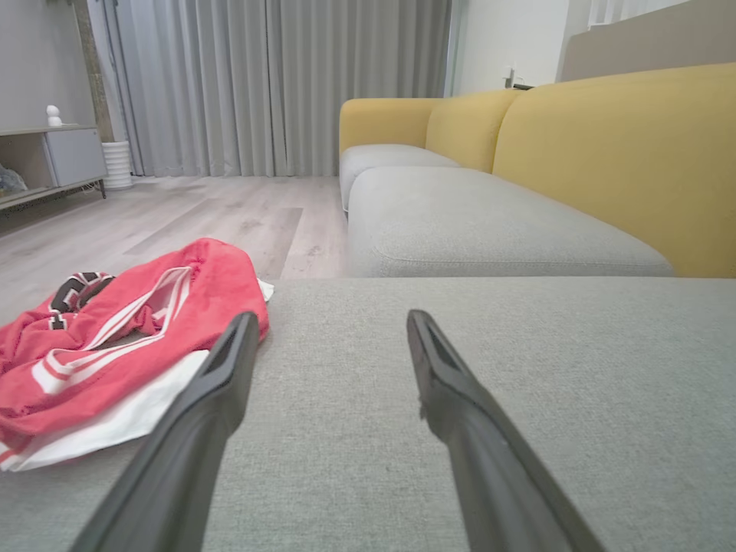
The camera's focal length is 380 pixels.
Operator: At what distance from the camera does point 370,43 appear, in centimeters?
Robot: Its depth is about 330.9 centimeters.
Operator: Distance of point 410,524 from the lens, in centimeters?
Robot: About 17.7 centimeters.
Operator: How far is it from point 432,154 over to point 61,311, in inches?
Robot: approx 82.0 inches
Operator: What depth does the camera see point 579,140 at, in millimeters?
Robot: Somewhere near 1094 millimeters.
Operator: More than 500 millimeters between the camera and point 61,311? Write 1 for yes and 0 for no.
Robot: 0
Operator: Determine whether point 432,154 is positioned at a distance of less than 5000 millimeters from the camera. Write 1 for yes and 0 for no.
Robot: 1
